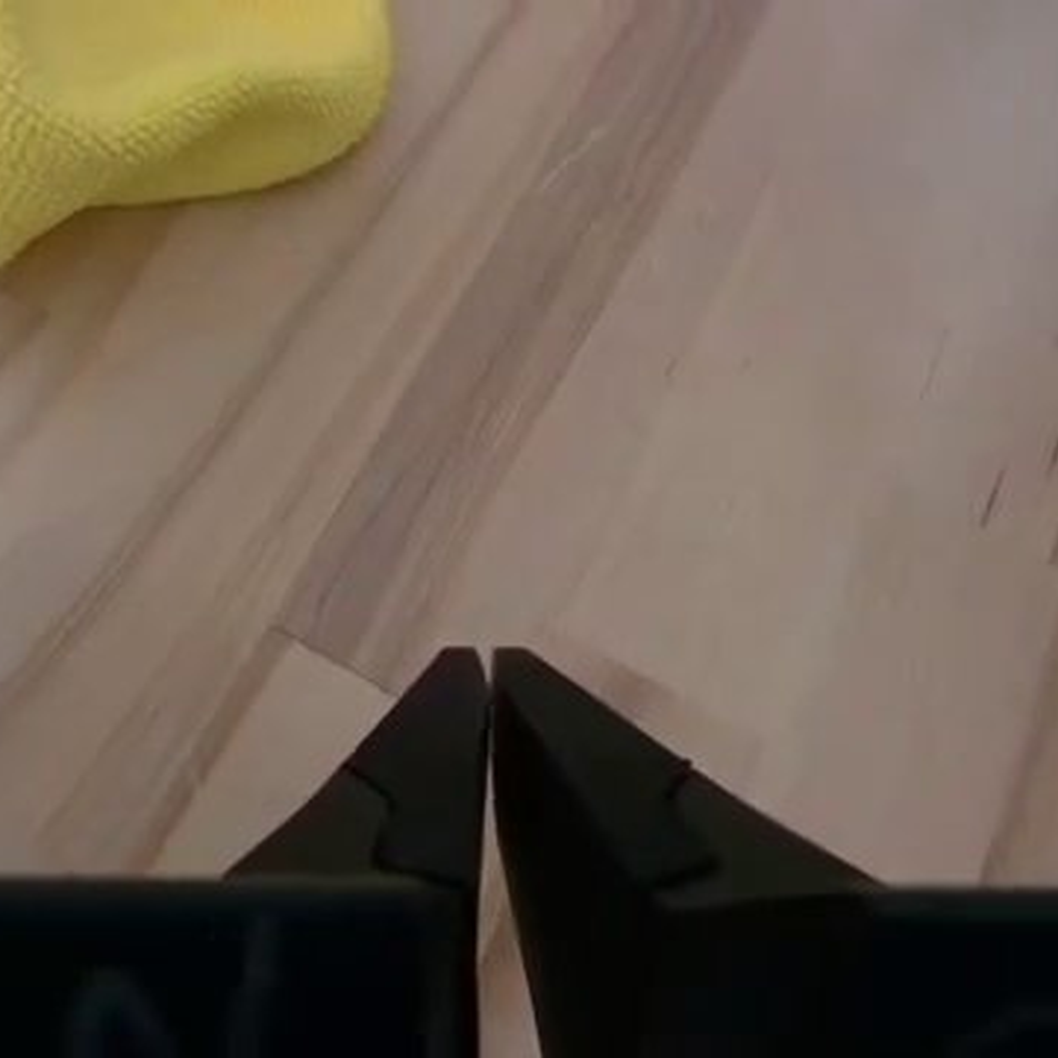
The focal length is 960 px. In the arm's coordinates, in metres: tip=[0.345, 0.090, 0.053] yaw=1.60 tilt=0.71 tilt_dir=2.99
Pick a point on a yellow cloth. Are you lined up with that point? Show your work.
Yellow cloth: at (27, 107)
Spot straight below the gripper: (417, 766)
Offset right in the image ≈ -0.065 m
Offset up in the image ≈ 0.088 m
Image right, in the arm's axes = (cos(yaw), sin(yaw)) = (cos(1.60), sin(1.60)) = (-0.029, 1.000)
Image up, in the arm's axes = (-sin(yaw), cos(yaw)) = (-1.000, -0.029)
Move = offset right × image right + offset up × image up = -0.065 × (-0.029, 1.000) + 0.088 × (-1.000, -0.029) = (-0.086, -0.068) m
New position = tip + move = (0.345, 0.090) + (-0.086, -0.068) = (0.259, 0.022) m
Length of the move = √((-0.086)² + (-0.068)²) = 0.110 m
Lined up (within 0.02 m)? 0.110 ≥ 0.02, so no
